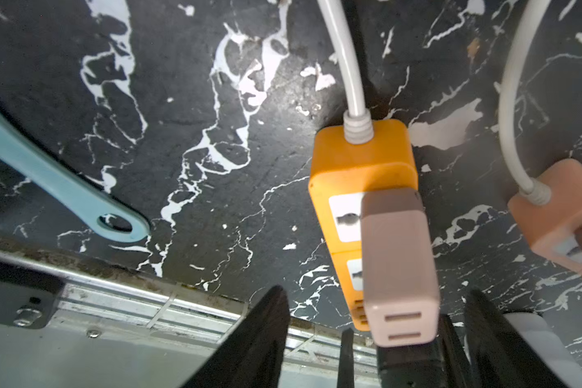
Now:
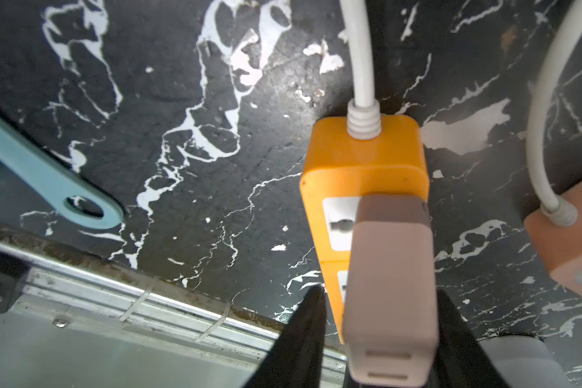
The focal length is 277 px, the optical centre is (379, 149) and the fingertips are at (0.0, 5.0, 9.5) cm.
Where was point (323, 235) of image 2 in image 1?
[332, 229]
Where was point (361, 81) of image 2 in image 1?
[352, 94]
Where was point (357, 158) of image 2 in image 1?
[355, 159]
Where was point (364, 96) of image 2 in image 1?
[356, 106]
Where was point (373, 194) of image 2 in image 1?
[372, 189]
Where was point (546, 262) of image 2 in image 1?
[527, 238]
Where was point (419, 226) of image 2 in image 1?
[414, 212]
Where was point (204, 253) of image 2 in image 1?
[222, 257]
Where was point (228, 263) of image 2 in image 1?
[245, 265]
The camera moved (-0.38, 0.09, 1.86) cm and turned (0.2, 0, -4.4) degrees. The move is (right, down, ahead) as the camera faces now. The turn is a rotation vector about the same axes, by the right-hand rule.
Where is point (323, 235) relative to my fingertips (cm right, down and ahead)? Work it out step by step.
Match in image 1: (332, 229)
Lens distortion: small
With the camera's turn undone = (332, 229) rotated by (-0.2, 0, 4.4) degrees = (326, 226)
Parallax in y = 226 - 235 = -9 px, too small to triangulate
Depth: about 11.7 cm
Right of the camera: about -2.4 cm
Down from the camera: about 3.4 cm
From the fingertips = (right, down, depth) - fingertips = (-2.4, 3.4, 11.7) - (0.0, 5.0, 9.5) = (-2.4, -1.6, 2.2) cm
Would closing now pinch that exact spot? no
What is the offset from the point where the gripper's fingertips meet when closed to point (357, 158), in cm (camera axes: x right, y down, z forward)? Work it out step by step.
Match in image 1: (355, 159)
Lens distortion: small
With the camera's turn undone = (355, 159) rotated by (-0.2, 0, 4.4) degrees = (354, 158)
Parallax in x = 354 - 357 = -3 px, too small to triangulate
Depth: about 10.1 cm
Right of the camera = (x - centre x) * depth / focal length = (357 - 379) * 10.1 / 277 = -0.8 cm
Down from the camera = (y - centre y) * depth / focal length = (158 - 149) * 10.1 / 277 = 0.3 cm
From the fingertips = (right, down, depth) - fingertips = (-0.8, 0.3, 10.1) - (0.0, 5.0, 9.5) = (-0.8, -4.7, 0.6) cm
Would closing now pinch that exact spot? no
